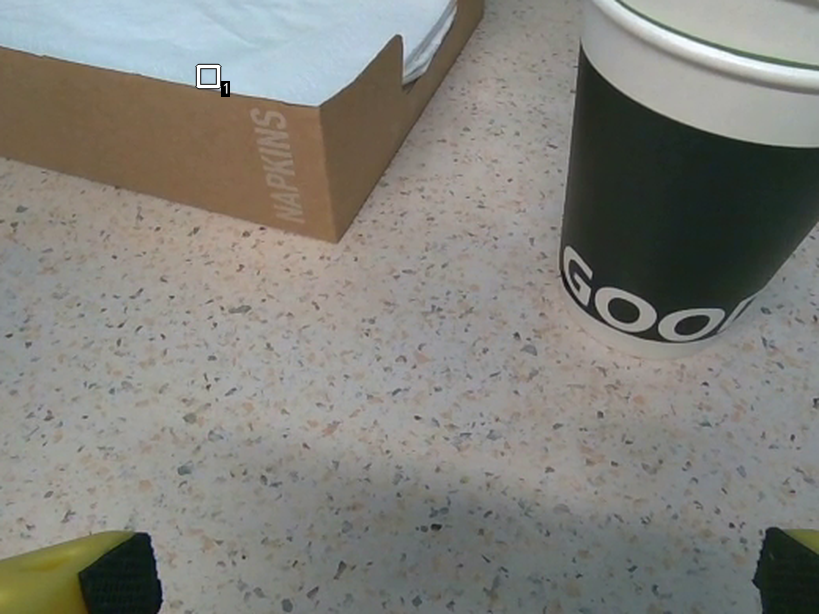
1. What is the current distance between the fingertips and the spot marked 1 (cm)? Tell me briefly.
I'd put it at 20.3 centimetres.
